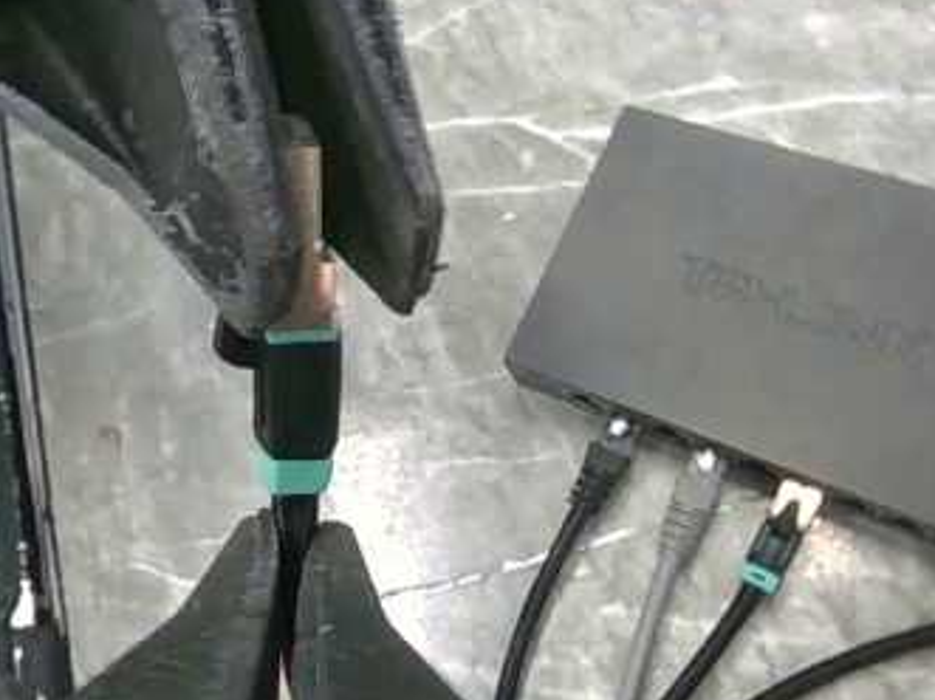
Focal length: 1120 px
### I need the distance from the fingertips to the connector at pixel (800, 501). Use centimetres. A rough figure will do.
~23 cm.

